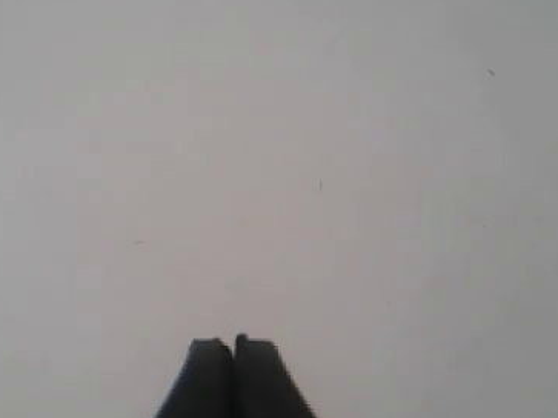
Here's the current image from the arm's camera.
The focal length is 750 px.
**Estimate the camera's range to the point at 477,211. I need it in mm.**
about 321 millimetres

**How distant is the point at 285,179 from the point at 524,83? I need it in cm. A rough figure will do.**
about 14 centimetres

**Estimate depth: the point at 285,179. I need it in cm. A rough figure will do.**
about 34 centimetres

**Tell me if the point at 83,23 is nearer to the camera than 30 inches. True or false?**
true

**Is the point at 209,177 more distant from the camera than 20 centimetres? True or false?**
true

